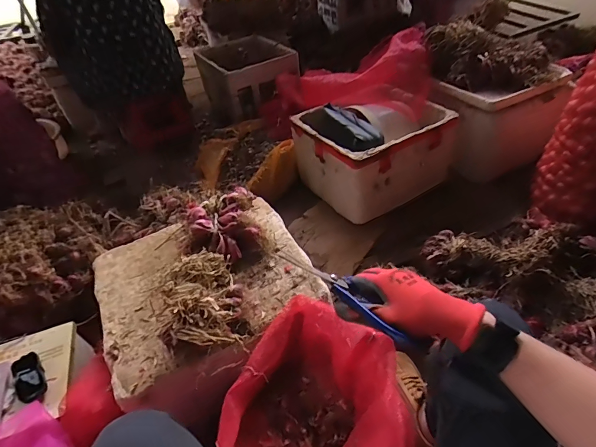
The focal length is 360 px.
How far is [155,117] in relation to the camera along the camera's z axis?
1.80 metres

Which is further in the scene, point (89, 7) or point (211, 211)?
point (89, 7)

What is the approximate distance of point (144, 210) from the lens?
122.7 cm

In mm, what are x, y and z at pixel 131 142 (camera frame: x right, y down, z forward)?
(-855, -418, 1920)

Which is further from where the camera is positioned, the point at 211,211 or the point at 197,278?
the point at 211,211

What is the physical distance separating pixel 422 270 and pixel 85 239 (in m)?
1.04

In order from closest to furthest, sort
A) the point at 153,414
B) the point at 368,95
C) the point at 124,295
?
1. the point at 153,414
2. the point at 124,295
3. the point at 368,95

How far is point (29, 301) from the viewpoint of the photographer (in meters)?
1.00

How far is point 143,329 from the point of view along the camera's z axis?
754mm

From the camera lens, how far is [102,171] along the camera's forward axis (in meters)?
2.01

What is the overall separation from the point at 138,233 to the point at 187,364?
23.90 inches

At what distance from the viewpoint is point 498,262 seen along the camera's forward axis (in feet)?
3.33

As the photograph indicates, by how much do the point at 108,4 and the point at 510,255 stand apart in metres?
1.72

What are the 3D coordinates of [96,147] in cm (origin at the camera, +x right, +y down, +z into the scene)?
(-113.4, -43.3, 212.3)

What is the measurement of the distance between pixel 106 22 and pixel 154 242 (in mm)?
1100

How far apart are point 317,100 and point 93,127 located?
4.719 ft

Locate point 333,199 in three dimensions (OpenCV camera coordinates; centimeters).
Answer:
(14.6, -9.7, 142.4)

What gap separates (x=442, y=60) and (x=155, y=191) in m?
1.27

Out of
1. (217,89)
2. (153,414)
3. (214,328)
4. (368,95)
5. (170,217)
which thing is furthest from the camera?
(217,89)

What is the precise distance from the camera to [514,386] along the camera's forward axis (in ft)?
1.18

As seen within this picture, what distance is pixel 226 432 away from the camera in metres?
0.60

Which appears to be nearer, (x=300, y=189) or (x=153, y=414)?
(x=153, y=414)

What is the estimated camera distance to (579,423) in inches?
12.42
